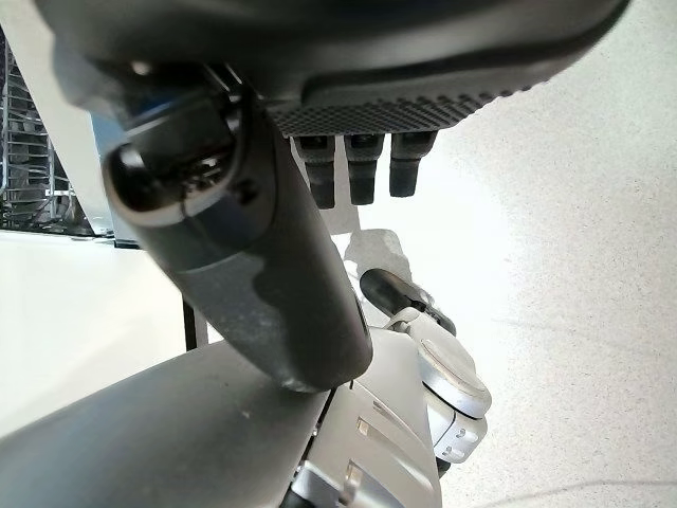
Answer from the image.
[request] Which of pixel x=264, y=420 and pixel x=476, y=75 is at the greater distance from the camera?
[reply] Pixel x=264, y=420
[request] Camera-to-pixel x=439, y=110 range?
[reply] 3 inches
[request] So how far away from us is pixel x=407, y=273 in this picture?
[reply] 24 inches
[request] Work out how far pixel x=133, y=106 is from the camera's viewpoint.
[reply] 2 inches
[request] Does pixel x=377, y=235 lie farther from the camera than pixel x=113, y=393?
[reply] Yes
